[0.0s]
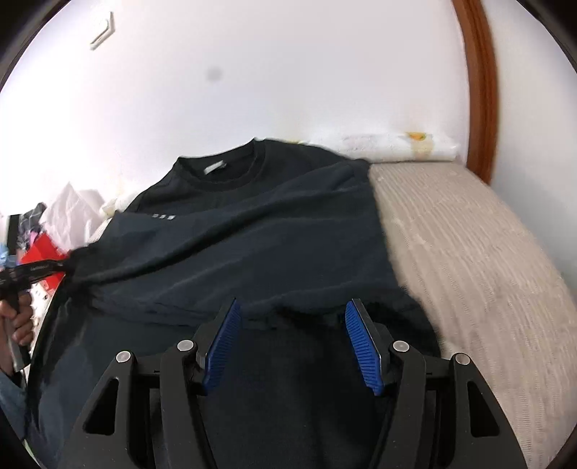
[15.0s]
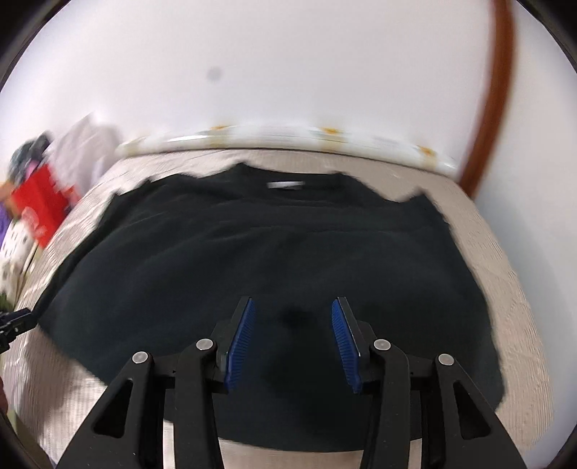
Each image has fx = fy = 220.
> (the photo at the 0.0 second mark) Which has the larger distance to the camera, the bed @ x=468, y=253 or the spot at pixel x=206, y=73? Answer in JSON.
{"estimate": "spot at pixel x=206, y=73"}
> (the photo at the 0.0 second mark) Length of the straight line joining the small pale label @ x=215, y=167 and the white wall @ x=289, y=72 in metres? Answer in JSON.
{"estimate_m": 0.225}
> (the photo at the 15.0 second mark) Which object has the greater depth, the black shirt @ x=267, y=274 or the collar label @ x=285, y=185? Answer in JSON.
{"estimate": "collar label"}
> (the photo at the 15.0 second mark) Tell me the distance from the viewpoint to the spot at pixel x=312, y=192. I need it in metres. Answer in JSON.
{"estimate_m": 0.315}
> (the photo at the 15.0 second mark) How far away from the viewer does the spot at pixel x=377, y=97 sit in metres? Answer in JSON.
{"estimate_m": 0.401}
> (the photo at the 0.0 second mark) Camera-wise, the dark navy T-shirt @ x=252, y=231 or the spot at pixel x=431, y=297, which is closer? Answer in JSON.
{"estimate": "spot at pixel x=431, y=297"}
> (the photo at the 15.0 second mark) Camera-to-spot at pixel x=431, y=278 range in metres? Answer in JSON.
{"estimate_m": 0.196}
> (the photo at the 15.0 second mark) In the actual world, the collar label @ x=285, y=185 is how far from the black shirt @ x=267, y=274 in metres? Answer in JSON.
{"estimate_m": 0.178}
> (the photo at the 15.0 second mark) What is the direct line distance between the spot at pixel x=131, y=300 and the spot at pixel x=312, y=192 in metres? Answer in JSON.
{"estimate_m": 0.266}
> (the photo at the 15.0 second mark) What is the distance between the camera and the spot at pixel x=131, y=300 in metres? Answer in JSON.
{"estimate_m": 0.154}
